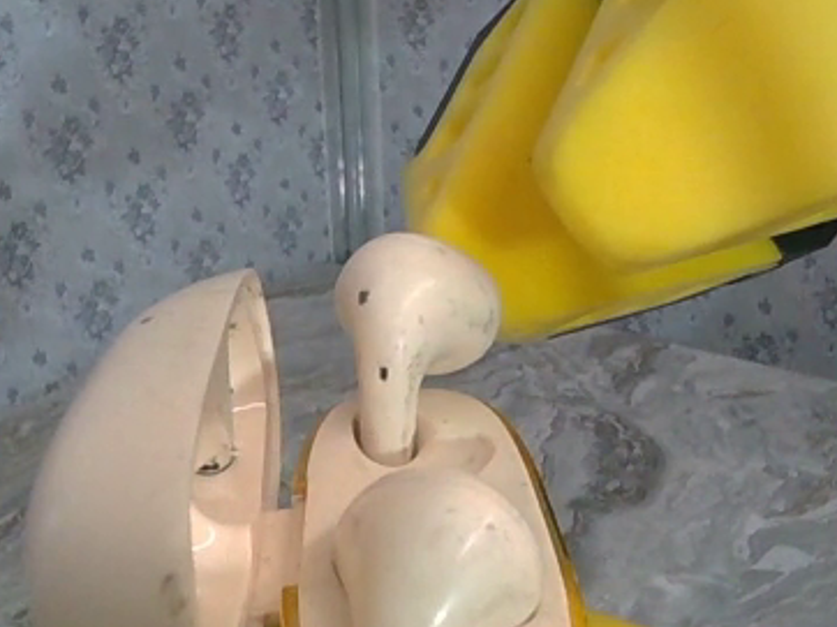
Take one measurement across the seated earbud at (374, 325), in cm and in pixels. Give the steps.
Actual size ≈ 1.3 cm
Edge pixels: (336, 298), (444, 374)
Size in the image = √((444 - 336)² + (374 - 298)²) = 132 px
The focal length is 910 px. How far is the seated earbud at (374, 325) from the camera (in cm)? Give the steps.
Depth = focal length × actual size / size in the image = 910 × 1.3 / 132 = 9.0 cm
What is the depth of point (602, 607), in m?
0.45
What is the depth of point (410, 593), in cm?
6.5
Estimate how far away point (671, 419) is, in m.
0.62
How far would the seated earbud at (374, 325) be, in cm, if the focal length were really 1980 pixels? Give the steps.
Depth = focal length × actual size / size in the image = 1980 × 1.3 / 132 = 19.5 cm
